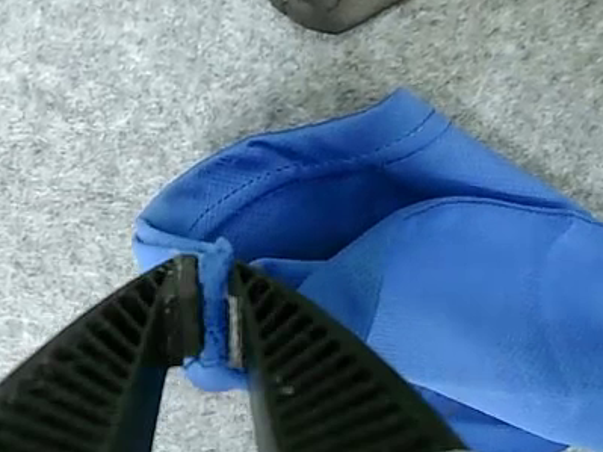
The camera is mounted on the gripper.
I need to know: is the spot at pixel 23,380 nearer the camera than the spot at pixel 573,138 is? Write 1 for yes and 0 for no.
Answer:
1
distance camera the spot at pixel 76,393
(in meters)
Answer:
Maybe 0.092 m.
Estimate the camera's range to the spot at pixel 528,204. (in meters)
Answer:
It's about 0.191 m away.
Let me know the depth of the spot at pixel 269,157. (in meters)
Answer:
0.173 m, roughly.
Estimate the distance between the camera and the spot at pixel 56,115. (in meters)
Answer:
Estimated at 0.181 m.
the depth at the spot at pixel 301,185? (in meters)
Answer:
0.181 m or so.
